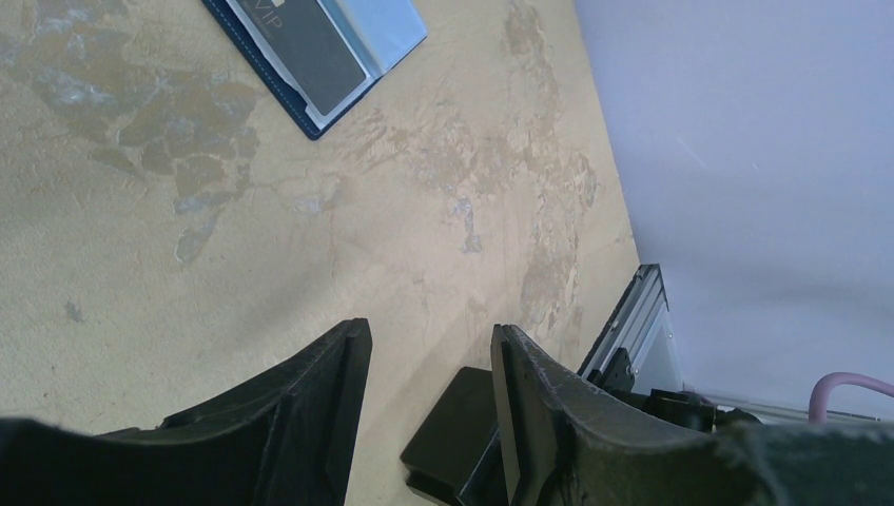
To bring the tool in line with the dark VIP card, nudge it left.
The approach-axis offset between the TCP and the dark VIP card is twenty-three centimetres.
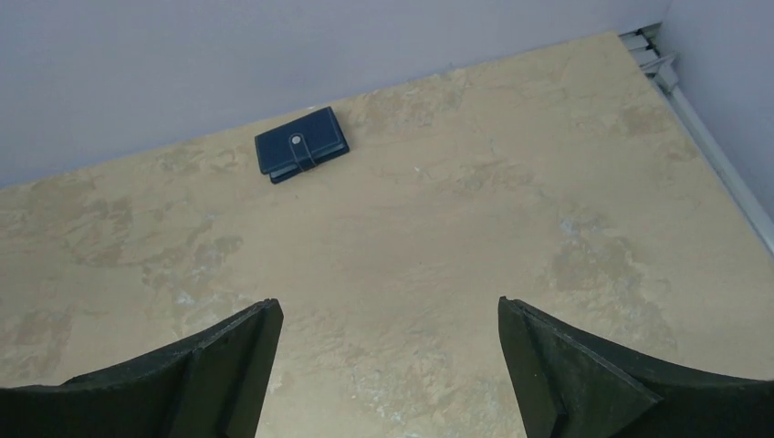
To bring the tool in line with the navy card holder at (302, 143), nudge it left.
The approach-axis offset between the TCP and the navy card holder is thirty-three centimetres.
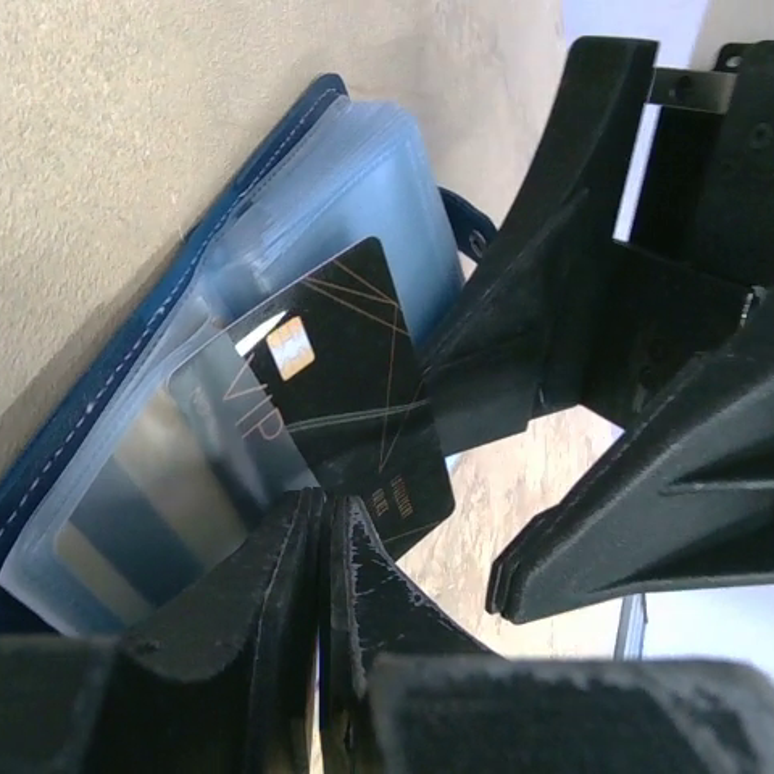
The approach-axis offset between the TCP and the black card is two centimetres.
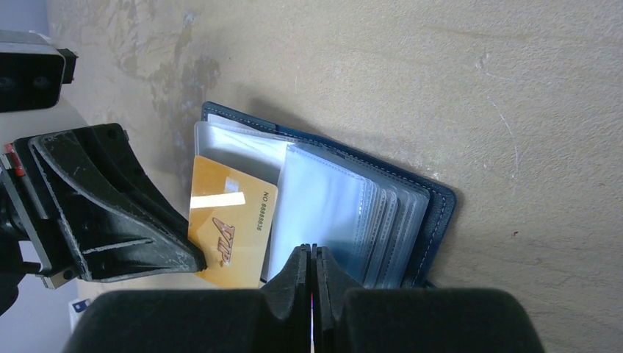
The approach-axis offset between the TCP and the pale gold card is four centimetres.
